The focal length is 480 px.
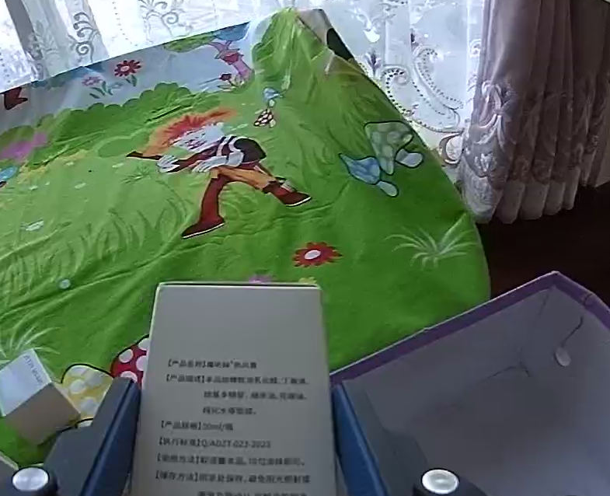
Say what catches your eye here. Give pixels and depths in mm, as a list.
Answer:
- open purple-edged white carton [542, 426]: 344 mm

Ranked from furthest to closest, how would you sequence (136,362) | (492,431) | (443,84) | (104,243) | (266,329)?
(443,84) → (104,243) → (492,431) → (136,362) → (266,329)

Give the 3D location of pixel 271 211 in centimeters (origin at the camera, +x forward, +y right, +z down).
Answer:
(41.9, -2.9, -3.2)

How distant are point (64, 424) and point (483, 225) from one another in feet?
3.929

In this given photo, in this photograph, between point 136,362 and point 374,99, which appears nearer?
point 136,362

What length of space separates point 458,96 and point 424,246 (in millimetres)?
870

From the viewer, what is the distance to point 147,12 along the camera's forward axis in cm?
70.1

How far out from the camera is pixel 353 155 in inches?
17.17

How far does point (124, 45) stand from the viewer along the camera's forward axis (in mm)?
714

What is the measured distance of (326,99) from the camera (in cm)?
47.8

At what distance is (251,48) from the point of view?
62.0cm

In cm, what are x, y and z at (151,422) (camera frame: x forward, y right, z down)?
(10.5, -3.6, 4.2)

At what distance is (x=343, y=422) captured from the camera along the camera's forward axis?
0.354 ft

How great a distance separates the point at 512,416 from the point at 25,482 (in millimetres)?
377

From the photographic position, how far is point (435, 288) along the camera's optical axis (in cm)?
33.1

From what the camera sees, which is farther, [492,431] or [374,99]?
[374,99]

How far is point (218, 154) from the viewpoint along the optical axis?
508mm

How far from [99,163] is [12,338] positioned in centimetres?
27.0
